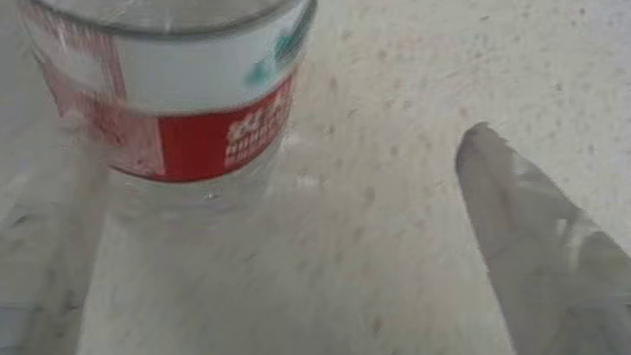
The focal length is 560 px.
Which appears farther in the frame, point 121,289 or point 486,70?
point 486,70

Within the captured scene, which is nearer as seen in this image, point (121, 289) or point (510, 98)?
point (121, 289)

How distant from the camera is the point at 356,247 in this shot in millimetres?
191

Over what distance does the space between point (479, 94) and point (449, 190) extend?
0.04 m

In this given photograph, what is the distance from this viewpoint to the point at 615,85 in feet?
0.81

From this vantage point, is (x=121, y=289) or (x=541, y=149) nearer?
(x=121, y=289)

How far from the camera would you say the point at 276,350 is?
17.1 cm

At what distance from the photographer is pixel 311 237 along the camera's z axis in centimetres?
19.0

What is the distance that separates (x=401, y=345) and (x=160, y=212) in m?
0.09

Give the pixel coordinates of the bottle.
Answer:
[168, 26]

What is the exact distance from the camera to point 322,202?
0.642 feet

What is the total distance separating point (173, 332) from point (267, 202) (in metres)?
0.05

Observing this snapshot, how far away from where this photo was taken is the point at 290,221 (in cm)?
19.0

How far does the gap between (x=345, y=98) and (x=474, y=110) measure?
0.167ft

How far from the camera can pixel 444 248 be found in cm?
19.9

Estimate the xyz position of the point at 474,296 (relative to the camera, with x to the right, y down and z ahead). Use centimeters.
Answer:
(5.2, 4.0, 19.4)

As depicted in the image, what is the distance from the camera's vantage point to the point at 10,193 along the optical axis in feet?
0.56

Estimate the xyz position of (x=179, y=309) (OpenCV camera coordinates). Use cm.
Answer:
(-4.3, 4.1, 16.9)
